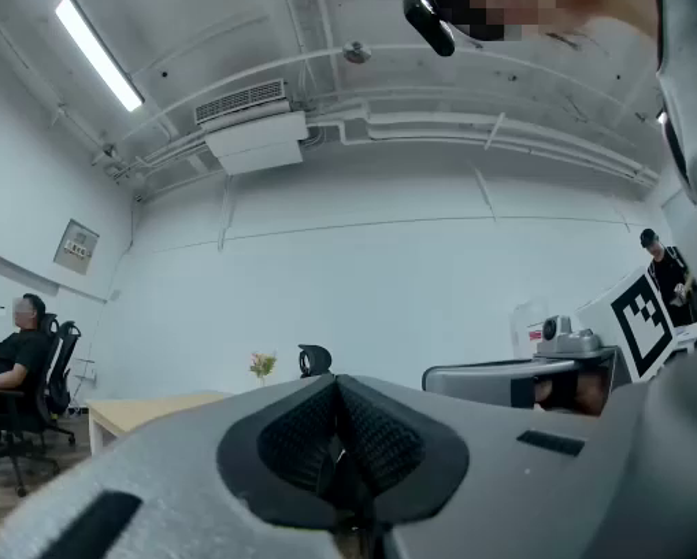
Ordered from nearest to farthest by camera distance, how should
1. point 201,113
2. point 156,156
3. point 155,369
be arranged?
point 201,113 < point 155,369 < point 156,156

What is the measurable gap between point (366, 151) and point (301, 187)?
824mm

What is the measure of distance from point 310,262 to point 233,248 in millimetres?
808

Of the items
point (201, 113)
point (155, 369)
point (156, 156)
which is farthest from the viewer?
point (156, 156)

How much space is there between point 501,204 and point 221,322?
2.78m

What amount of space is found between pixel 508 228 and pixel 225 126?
2715 millimetres

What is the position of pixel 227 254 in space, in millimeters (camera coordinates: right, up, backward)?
(-1153, 241, -1787)

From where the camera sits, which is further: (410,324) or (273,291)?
(273,291)

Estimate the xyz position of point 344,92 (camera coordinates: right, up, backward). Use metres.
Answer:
(-0.006, 1.690, -1.481)

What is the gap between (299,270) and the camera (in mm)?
1663

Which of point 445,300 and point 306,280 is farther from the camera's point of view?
point 306,280

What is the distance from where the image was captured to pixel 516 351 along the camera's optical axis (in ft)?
4.15

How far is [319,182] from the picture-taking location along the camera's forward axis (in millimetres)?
1953

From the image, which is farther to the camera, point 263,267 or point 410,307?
point 263,267

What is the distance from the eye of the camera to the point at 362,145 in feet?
6.86

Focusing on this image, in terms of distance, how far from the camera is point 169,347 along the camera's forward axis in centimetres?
153.0

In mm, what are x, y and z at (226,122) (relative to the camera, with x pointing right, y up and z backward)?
(-1053, 1391, -1369)

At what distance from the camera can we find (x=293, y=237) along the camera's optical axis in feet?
5.81

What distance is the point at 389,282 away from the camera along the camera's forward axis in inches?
61.59

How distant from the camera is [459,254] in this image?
62.29 inches

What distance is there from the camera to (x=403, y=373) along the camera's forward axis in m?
1.35

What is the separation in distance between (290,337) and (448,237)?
1500 mm

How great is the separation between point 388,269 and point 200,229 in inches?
79.46
